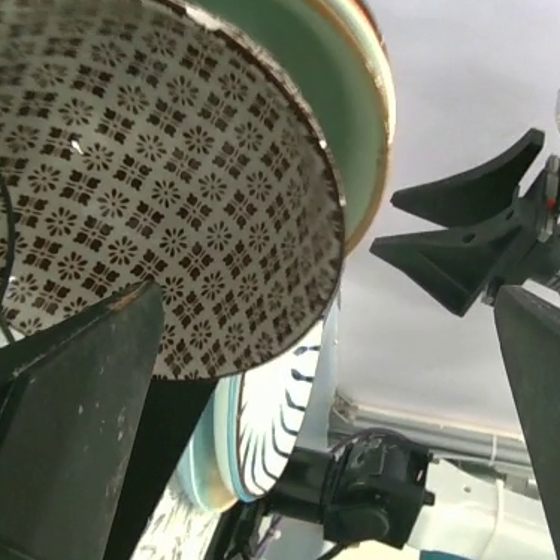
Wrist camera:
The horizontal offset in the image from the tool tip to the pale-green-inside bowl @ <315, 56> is 0.004m left.
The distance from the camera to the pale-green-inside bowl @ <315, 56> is 0.162m.
